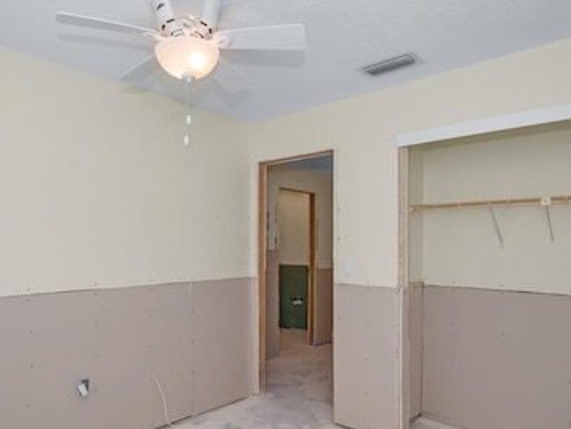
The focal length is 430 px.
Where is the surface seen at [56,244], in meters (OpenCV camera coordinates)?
(-1.40, 0.19, 2.58)

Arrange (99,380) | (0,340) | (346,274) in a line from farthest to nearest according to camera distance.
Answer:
(346,274) > (99,380) > (0,340)

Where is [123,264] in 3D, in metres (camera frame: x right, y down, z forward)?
(-1.12, 0.36, 2.92)

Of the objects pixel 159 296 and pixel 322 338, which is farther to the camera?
pixel 322 338

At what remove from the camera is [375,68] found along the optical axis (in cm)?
281

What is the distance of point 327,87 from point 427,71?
0.65 m

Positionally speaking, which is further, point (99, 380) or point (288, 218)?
point (288, 218)

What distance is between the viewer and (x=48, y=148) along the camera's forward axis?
258cm

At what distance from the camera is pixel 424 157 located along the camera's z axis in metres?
3.57

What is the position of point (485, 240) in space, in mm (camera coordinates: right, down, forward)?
(1442, 211, 3250)

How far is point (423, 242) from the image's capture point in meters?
3.54

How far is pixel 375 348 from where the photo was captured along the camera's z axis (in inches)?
121

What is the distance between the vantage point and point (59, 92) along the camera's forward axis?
2.66 m

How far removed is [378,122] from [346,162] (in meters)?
0.36

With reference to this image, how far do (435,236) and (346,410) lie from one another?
152 cm

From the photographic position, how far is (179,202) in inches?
131

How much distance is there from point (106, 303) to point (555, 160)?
3.10 meters

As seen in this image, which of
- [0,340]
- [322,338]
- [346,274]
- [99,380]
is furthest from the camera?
[322,338]

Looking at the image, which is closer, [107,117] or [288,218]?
[107,117]

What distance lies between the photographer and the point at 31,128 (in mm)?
2516

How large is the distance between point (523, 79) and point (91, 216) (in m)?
2.70

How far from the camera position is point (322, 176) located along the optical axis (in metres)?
6.01

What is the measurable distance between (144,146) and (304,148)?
1.25 meters
